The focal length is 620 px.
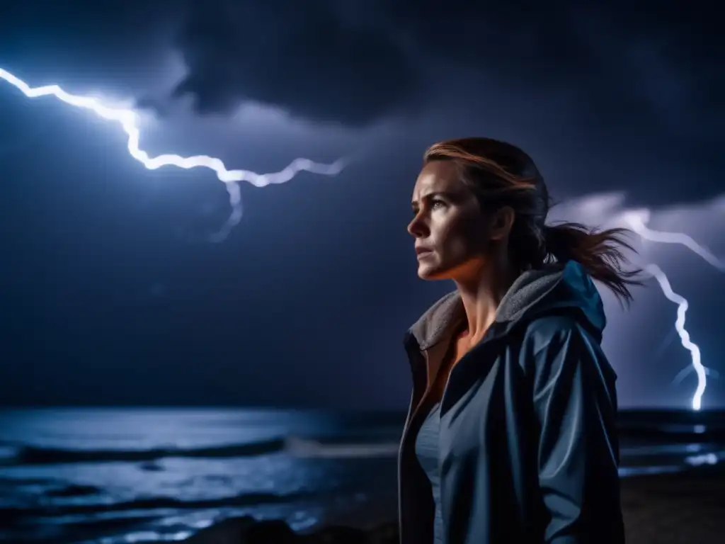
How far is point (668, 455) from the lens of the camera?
18109 millimetres

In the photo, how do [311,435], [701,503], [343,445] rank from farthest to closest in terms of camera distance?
[311,435] > [343,445] > [701,503]

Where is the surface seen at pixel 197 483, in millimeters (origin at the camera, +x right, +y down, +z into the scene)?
(-3901, 4986, 14664)

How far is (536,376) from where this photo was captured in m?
1.37

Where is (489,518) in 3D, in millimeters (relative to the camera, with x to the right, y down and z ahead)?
(278, 539, 1357)

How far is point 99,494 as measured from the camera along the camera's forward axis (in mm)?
13070

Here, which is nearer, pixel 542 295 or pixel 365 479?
pixel 542 295

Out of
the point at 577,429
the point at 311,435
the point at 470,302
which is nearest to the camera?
the point at 577,429

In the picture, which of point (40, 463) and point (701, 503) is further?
point (40, 463)

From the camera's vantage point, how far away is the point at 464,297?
5.91 feet

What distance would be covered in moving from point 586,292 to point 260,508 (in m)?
10.6

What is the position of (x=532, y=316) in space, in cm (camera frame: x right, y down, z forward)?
(39, 10, 143)

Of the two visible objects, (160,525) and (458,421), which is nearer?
(458,421)

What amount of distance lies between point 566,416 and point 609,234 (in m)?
0.64

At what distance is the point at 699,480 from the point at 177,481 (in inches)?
446

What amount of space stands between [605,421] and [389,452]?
21.7m

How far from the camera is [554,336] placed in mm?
1351

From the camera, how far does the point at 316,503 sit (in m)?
11.2

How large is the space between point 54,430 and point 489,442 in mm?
43611

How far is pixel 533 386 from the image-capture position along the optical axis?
1389mm

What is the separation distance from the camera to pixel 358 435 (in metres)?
35.4

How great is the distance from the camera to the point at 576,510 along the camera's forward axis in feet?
3.94

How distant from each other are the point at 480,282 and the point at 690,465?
1616cm
